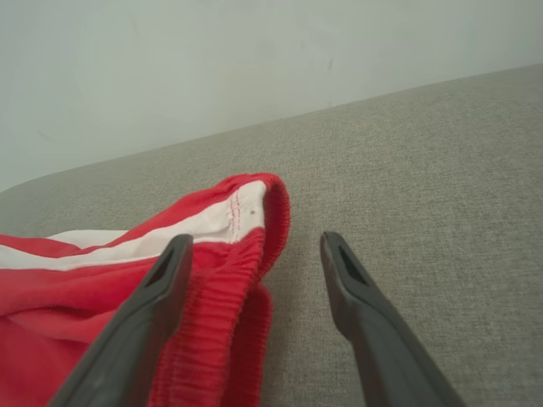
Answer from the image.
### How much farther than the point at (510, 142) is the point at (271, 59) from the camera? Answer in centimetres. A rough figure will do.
28 cm behind.

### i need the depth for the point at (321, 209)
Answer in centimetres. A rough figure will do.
I'd estimate 19 cm.

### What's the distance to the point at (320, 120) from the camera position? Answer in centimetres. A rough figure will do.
Depth: 30 cm.

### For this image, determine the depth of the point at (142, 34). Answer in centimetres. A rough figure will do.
Maybe 48 cm.

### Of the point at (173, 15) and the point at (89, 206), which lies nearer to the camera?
the point at (89, 206)

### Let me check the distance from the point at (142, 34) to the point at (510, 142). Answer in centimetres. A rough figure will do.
approx 48 cm

